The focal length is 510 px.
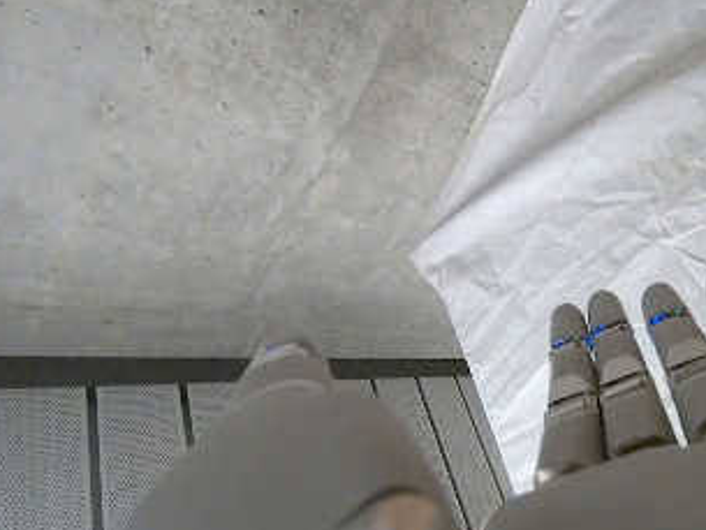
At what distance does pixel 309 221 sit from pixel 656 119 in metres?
0.89

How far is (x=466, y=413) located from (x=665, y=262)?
1411mm

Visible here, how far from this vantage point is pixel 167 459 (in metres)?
1.46

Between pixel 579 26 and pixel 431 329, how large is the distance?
119.7 centimetres

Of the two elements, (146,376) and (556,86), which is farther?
(146,376)

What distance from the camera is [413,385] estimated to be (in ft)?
6.38

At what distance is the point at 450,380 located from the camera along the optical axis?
6.699ft

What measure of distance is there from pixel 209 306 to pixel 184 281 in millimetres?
118

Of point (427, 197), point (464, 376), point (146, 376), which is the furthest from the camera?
point (464, 376)

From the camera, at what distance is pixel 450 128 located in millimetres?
1250

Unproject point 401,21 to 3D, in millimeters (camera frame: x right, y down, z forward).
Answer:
(104, -428, 1054)

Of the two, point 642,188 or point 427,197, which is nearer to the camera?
point 642,188

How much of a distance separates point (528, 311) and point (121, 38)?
789 mm

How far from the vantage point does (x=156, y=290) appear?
145.6cm

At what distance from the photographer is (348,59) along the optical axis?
109.8 centimetres

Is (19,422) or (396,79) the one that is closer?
(396,79)

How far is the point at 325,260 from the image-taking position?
4.977 ft

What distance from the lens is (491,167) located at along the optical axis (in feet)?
3.44

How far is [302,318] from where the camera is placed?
168.4 cm

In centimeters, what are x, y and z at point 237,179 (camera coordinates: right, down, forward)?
(-22.8, -16.4, 126.1)

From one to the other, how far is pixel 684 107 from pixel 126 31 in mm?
886

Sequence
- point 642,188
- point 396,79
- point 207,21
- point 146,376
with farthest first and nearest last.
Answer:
point 146,376
point 396,79
point 207,21
point 642,188

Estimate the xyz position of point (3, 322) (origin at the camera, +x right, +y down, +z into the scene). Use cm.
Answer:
(-73.6, 13.2, 142.1)
